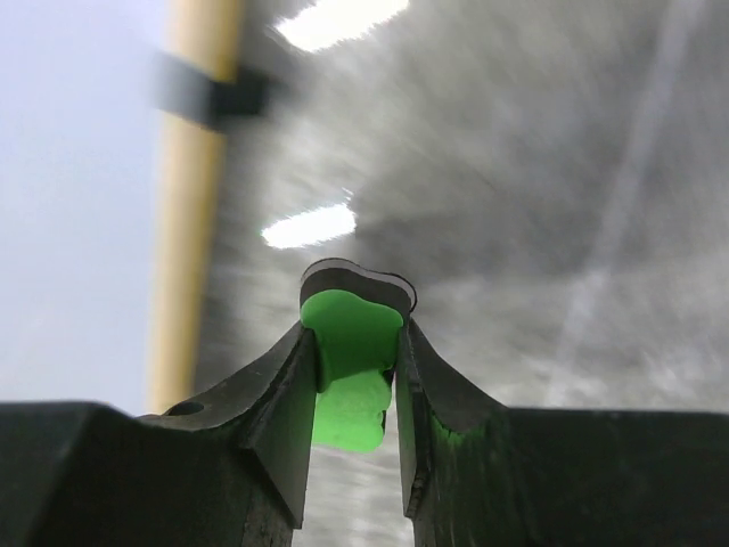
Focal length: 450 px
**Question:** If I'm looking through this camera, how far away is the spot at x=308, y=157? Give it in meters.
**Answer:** 0.148

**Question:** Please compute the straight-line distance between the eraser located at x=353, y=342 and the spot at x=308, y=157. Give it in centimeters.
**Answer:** 6.2

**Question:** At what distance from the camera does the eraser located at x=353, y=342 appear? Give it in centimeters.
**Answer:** 13.3

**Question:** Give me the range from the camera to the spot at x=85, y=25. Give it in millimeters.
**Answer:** 139

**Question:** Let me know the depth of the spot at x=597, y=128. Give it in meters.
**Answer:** 0.125

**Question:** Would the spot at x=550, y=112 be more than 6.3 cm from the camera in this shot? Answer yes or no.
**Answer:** Yes.

